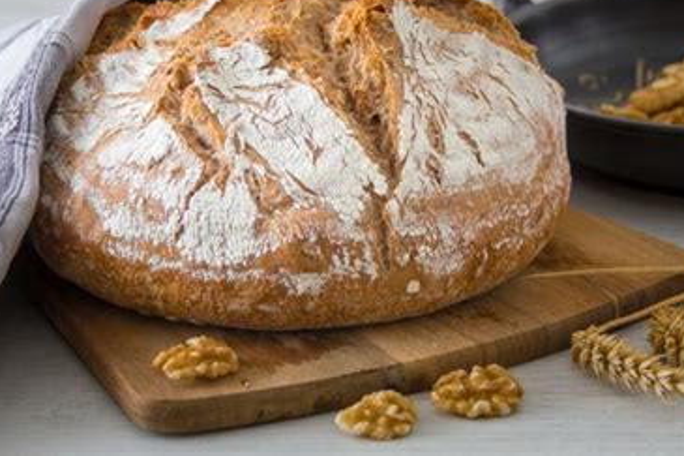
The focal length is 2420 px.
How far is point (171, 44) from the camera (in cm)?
104.5
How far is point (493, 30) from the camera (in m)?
1.081
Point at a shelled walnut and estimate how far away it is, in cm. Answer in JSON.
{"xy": [478, 393], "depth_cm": 93.7}
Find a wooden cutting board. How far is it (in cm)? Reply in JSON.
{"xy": [364, 351], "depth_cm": 96.4}
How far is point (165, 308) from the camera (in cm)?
97.8
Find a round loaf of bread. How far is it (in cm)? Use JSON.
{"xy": [302, 147], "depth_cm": 97.7}
